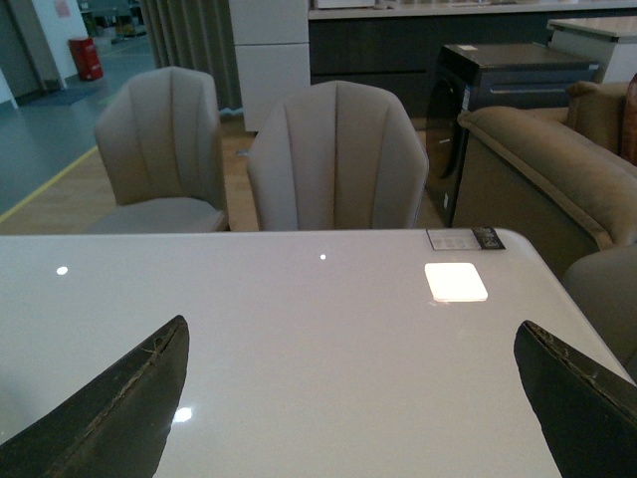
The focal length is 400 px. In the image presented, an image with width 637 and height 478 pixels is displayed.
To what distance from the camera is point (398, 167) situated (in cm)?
100.3

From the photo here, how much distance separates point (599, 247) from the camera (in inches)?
38.30

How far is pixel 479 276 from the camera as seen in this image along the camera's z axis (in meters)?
0.699

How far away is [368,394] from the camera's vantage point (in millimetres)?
495

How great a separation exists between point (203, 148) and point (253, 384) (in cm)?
105.0

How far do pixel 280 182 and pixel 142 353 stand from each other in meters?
0.957

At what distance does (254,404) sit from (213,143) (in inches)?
42.19

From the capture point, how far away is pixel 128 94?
1353 millimetres

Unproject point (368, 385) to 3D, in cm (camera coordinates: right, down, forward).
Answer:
(6.4, 18.2, 50.5)

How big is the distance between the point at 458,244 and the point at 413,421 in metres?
0.412

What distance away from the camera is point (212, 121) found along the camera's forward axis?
1.330 m

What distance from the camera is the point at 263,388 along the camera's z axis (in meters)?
0.501

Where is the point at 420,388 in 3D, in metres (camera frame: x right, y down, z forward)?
(0.129, 0.184, 0.502)

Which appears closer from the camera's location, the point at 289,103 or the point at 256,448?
the point at 256,448

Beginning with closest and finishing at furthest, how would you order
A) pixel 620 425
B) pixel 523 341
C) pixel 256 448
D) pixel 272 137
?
pixel 620 425 → pixel 523 341 → pixel 256 448 → pixel 272 137

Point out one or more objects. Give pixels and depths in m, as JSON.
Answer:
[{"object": "small label card", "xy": [466, 238], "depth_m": 0.797}]

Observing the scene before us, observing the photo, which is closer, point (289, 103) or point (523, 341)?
point (523, 341)

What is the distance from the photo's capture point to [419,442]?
1.445 feet
